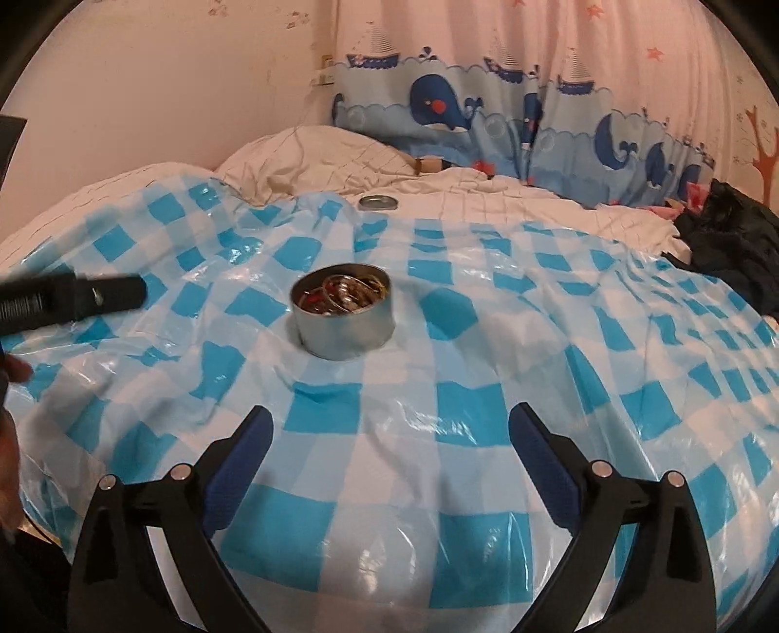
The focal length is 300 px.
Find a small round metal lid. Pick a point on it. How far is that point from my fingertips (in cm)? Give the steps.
Where the fingertips would meet: pixel (393, 409), depth: about 12.9 cm
Small round metal lid: pixel (369, 203), depth: about 71.3 cm
Forward = object depth - fingertip depth = 71.3 - 12.9 = 58.4 cm
Right of the fingertips: about -5.6 cm
Down from the fingertips: about -34.8 cm
Total distance = sqrt(forward^2 + right^2 + down^2) = sqrt(58.4^2 + (-5.6)^2 + (-34.8)^2) = 68.2 cm
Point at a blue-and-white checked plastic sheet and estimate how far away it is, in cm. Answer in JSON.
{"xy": [390, 508], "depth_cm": 14.2}
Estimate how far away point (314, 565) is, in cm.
11.0
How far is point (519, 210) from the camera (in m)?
0.69
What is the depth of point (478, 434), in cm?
19.1
